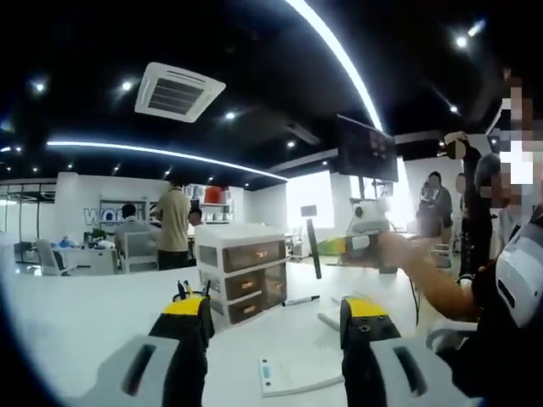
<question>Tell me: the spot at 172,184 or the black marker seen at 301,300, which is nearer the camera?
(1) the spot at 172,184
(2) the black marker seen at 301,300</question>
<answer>2</answer>
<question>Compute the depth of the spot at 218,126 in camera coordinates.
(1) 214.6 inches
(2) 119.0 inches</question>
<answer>2</answer>
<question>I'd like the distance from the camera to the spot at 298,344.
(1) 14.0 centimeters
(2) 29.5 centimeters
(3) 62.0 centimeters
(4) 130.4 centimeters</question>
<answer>2</answer>
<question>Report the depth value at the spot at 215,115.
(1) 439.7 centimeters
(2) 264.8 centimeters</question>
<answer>2</answer>
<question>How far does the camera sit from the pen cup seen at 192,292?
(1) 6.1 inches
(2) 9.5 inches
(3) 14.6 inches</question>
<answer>3</answer>
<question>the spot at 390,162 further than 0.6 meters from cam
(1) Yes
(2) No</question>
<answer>1</answer>
